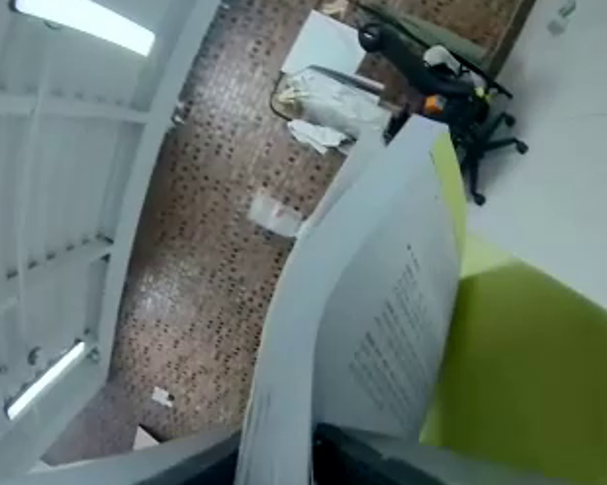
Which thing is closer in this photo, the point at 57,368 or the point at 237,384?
the point at 57,368

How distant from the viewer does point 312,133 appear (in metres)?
2.154

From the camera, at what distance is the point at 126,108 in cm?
237.8

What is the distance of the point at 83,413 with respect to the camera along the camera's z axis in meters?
3.968

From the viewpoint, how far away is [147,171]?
2.794 metres

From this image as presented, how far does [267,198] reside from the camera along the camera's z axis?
255.0 cm

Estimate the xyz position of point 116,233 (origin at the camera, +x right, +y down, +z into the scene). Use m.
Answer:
(-2.081, -0.146, 2.981)

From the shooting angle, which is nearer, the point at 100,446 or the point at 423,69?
the point at 423,69

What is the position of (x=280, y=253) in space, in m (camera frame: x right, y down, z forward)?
(-0.221, 0.104, 2.896)

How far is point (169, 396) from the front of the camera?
3571mm

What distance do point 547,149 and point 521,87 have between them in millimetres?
823

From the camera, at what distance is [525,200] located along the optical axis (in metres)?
1.396

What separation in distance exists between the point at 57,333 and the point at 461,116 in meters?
4.446

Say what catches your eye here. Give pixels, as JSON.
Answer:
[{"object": "white book", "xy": [345, 356]}]

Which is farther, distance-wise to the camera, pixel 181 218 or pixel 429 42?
pixel 181 218

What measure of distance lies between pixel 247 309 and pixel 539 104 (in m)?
3.057

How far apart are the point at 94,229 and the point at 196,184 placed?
1.371m

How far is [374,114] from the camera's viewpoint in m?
1.968
